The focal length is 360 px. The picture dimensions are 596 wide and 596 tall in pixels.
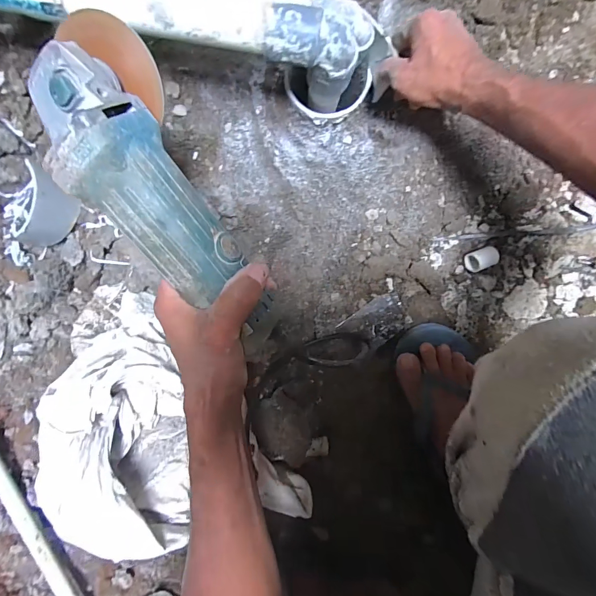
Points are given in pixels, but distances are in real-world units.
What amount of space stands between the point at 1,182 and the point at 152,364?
1.123 feet

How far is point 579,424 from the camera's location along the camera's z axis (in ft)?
0.394

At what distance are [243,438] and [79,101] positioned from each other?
0.911 ft

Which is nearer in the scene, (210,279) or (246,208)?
(210,279)

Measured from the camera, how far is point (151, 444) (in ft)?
1.496

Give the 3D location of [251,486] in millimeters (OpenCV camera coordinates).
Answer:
(-40, 159, 307)

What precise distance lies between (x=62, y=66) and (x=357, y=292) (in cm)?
39.0

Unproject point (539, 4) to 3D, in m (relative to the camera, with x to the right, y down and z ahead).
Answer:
(0.301, -0.368, 0.471)

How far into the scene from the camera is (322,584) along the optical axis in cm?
52.3

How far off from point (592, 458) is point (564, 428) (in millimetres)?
10

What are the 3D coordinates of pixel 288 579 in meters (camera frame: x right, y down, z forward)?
(-0.016, 0.408, 0.536)

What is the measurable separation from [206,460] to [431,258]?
0.385 meters

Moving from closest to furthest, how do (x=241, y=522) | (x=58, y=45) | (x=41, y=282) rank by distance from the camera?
(x=58, y=45) → (x=241, y=522) → (x=41, y=282)

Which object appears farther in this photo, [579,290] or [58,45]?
[579,290]

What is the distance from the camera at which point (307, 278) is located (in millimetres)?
504

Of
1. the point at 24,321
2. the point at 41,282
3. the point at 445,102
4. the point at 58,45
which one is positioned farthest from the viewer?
the point at 24,321

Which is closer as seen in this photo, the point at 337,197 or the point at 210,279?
the point at 210,279

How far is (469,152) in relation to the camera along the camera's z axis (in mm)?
494

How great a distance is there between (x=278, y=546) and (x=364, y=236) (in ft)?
1.566

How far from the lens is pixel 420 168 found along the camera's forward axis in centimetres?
49.8

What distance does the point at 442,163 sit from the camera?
0.500 m

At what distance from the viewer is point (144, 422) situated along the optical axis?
440mm

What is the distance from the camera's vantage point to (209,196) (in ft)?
1.541
